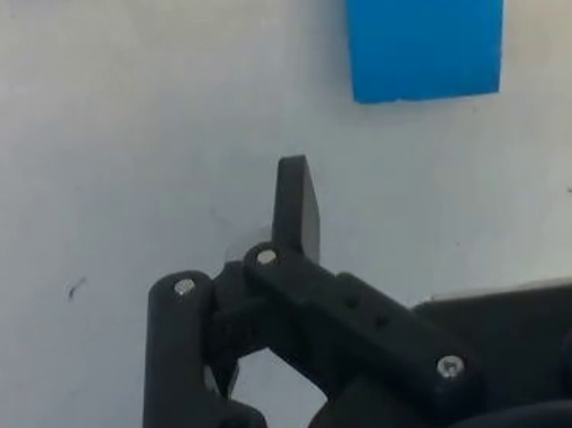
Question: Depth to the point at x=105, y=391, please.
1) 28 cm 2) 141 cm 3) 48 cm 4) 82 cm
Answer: 3

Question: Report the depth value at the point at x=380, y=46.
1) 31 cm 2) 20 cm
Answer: 1

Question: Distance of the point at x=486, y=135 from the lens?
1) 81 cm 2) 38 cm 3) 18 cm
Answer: 2

